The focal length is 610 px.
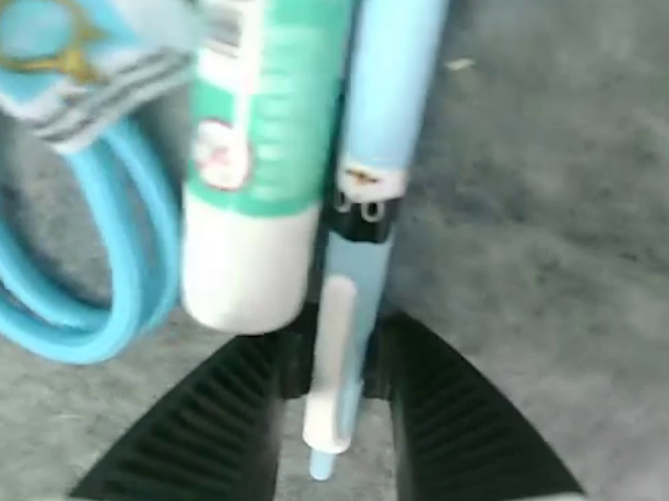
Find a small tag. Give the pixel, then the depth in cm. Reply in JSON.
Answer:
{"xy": [67, 20], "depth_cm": 7.9}

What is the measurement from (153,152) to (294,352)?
0.139 ft

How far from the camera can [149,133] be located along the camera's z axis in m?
0.102

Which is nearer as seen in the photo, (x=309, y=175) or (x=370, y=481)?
(x=309, y=175)

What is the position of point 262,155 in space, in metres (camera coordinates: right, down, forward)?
(-0.010, -0.013, 0.083)

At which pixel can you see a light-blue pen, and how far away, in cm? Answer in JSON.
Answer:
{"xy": [393, 34], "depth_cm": 8.0}

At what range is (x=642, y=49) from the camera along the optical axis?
8.5cm

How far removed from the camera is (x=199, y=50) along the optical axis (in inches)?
3.14

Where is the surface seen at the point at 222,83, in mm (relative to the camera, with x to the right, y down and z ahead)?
(-14, -21, 79)

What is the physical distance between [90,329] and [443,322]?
0.067 m

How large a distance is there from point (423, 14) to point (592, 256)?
54mm

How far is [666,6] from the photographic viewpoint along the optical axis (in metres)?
0.082

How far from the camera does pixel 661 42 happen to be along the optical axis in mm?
85

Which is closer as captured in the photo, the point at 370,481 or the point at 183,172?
the point at 183,172

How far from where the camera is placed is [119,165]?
0.103 m

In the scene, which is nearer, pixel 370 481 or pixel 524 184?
pixel 524 184

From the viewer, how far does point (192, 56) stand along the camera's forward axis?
0.089 m

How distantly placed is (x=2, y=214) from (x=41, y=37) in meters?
0.046

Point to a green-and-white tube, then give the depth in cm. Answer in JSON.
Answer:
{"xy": [264, 104], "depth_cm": 7.9}

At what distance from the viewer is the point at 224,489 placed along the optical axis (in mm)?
86
